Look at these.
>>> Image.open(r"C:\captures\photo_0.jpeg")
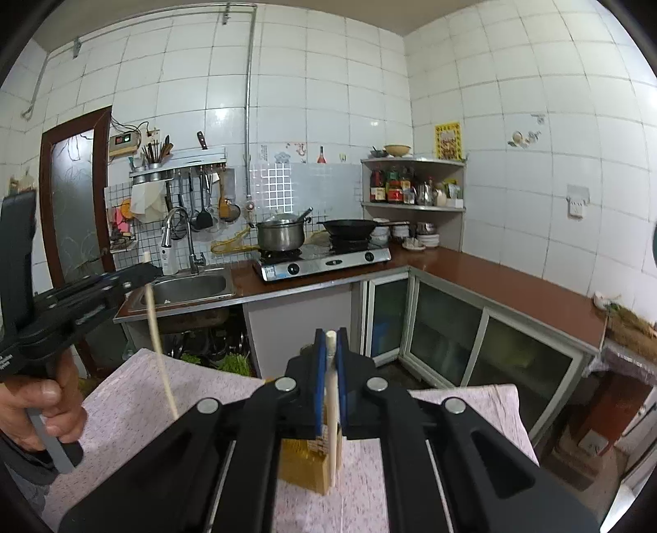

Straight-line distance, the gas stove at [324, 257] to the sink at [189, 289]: 2.3 ft.
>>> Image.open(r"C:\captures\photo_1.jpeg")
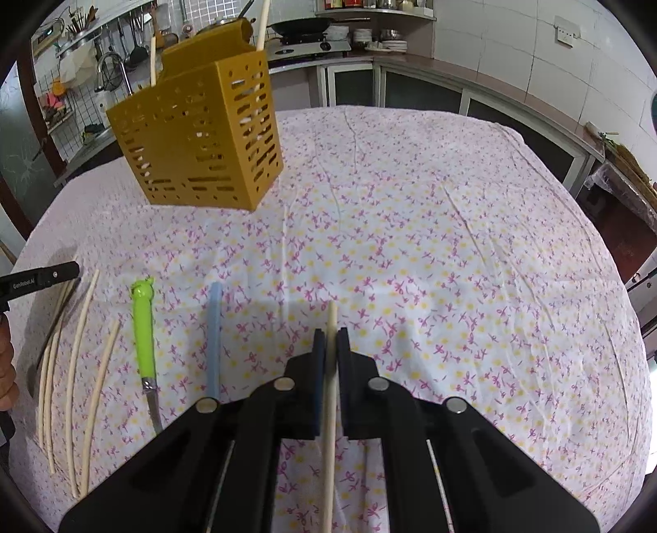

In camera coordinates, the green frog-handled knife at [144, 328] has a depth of 0.4 ft.
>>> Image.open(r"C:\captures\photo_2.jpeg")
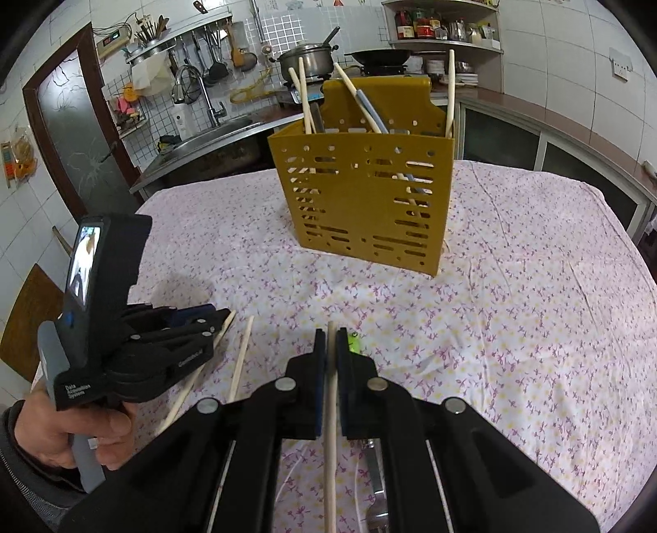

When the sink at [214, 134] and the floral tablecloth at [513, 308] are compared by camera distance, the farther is the sink.
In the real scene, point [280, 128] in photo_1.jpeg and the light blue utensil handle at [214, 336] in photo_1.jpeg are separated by 1.0 ft, point to point.
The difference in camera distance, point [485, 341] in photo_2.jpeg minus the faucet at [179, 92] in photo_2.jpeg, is -1.9 ft.
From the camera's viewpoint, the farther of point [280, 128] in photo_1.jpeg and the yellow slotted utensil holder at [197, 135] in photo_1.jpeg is point [280, 128] in photo_1.jpeg.
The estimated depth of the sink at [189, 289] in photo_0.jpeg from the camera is 3.6 ft.
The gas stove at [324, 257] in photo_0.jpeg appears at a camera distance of 4.1 ft.
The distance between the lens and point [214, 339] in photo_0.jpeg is 4.6 ft.
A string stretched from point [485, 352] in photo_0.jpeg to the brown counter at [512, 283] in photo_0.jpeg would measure 1.3 ft.
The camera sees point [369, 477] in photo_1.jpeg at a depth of 0.3 ft.
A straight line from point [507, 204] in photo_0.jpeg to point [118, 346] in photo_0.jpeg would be 9.1 ft long.
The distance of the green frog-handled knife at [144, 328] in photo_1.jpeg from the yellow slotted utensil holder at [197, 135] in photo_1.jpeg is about 0.5 ft.
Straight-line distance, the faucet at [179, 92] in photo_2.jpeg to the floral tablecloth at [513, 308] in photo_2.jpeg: 4.1 ft.
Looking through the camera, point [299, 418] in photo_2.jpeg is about 0.2 ft away.
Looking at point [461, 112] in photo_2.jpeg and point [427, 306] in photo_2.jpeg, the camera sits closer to point [427, 306] in photo_2.jpeg.
